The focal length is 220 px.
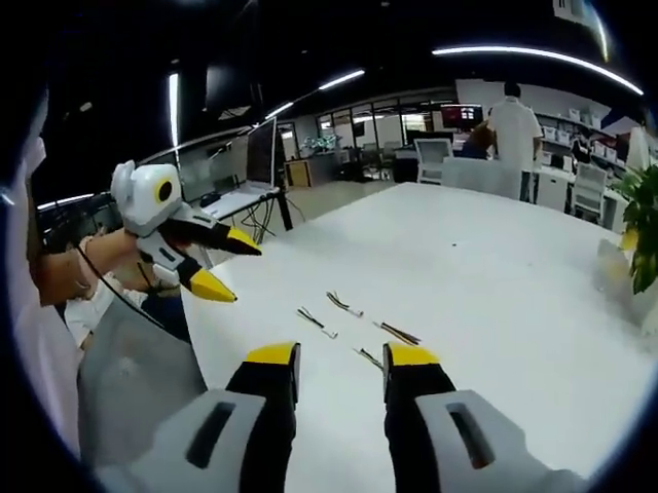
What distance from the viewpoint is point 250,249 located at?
25.1cm

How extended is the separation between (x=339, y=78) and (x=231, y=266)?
5.24 m

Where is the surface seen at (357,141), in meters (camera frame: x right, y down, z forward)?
(0.547, -2.821, 5.124)

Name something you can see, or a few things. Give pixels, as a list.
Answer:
- plant (642, 226)
- cables (317, 320)

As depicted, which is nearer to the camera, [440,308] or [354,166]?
[440,308]

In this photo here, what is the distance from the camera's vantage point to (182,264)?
0.18 meters

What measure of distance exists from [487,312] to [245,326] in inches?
17.16

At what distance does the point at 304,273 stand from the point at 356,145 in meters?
5.44

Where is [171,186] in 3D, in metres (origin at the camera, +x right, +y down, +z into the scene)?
(-0.186, -0.071, 0.184)

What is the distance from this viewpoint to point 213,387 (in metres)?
0.24

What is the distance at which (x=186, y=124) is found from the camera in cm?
389.4

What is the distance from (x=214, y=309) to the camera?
41.2 centimetres

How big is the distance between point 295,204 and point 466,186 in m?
3.33

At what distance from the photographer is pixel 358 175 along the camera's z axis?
4.98 metres

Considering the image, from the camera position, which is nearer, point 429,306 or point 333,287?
point 429,306

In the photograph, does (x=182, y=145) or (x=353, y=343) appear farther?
(x=182, y=145)

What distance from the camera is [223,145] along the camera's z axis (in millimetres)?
4762

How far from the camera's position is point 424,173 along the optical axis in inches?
92.83
